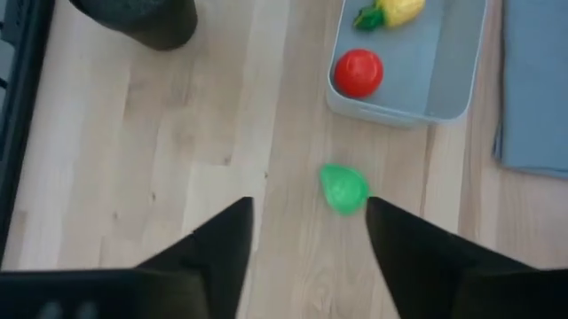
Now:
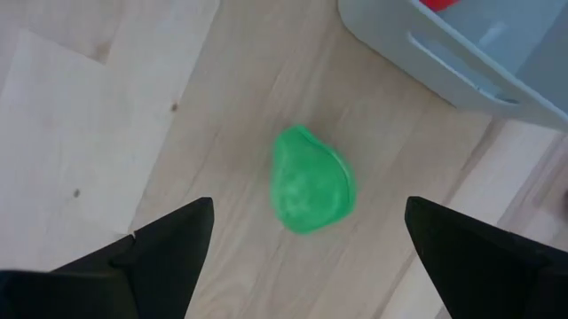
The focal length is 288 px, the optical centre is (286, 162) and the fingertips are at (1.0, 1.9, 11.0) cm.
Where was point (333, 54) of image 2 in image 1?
[333, 125]
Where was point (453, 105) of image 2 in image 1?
[404, 128]
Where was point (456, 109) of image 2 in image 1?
[407, 130]
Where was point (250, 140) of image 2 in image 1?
[307, 178]
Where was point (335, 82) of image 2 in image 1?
[339, 138]
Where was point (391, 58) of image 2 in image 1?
[361, 118]
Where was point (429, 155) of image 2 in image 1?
[403, 156]
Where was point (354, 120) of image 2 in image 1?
[355, 152]
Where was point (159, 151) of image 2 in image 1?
[264, 199]
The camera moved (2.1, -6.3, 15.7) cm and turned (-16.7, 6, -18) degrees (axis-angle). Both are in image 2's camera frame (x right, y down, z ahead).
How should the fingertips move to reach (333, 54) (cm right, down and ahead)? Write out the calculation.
Same point in image 1: (333, 125)
Lens distortion: small
With the camera's turn undone = (333, 125) rotated by (16.7, -6, 18) degrees = (328, 50)
Parallax in x = 328 - 333 = -5 px, too small to triangulate
Depth by eye ≈ 17.2 cm
Right of the camera = (x - centre x) · depth / focal length = (333 - 286) · 17.2 / 288 = 2.8 cm
Down from the camera = (y - centre y) · depth / focal length = (54 - 162) · 17.2 / 288 = -6.4 cm
Offset = (right, down, depth) - fingertips = (2.8, -6.4, 17.2) - (1.0, 1.9, 11.0) = (1.8, -8.3, 6.2) cm
Between the fingers? no
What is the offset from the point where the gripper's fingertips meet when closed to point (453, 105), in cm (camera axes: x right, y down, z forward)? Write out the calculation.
Same point in image 1: (404, 128)
Lens distortion: small
With the camera's turn undone = (404, 128) rotated by (16.7, -6, 18) degrees = (394, 78)
Parallax in x = 394 - 453 = -59 px
Pixels from centre = 394 - 286 = 108 px
Depth = (focal length · move right - pixels from centre · move ahead) / parallax = (288 · 2.1 - 108 · 15.7) / (-59) = (604.8 - 1695.6) / (-59) = -1090.8 / (-59) = 18.5 cm
Right of the camera = (x - centre x) · depth / focal length = (453 - 286) · 18.5 / 288 = 10.7 cm
Down from the camera = (y - centre y) · depth / focal length = (105 - 162) · 18.5 / 288 = -3.7 cm
Offset = (right, down, depth) - fingertips = (10.7, -3.7, 18.5) - (1.0, 1.9, 11.0) = (9.7, -5.6, 7.5) cm
Between the fingers? no
